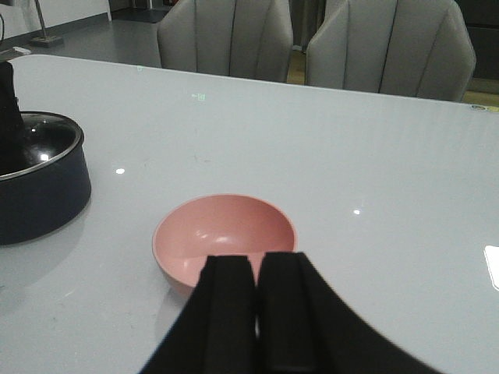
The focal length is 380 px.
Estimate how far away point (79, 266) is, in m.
0.400
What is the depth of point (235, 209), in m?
0.410
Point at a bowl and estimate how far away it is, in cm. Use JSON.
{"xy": [214, 225], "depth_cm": 40.9}
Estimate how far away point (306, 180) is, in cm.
54.5
